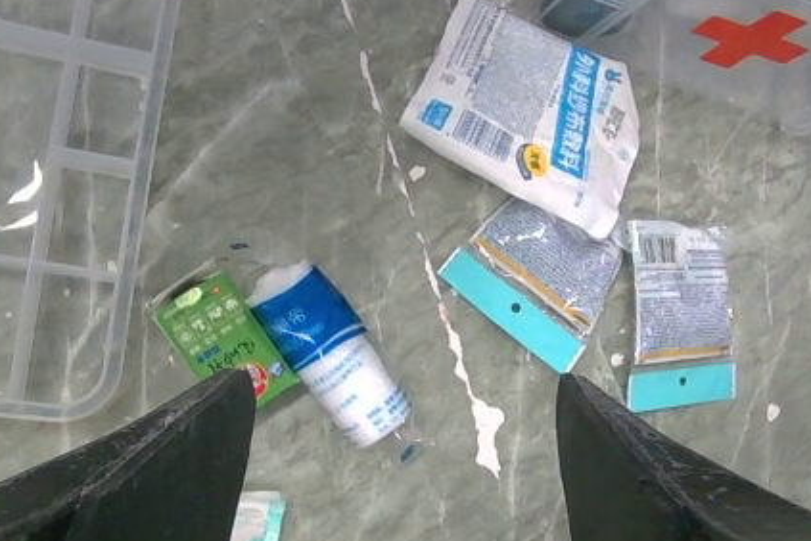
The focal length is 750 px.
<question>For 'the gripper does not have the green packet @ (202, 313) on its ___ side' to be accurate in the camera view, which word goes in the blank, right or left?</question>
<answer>Right.</answer>
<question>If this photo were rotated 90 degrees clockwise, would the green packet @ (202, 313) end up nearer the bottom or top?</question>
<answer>Top.</answer>
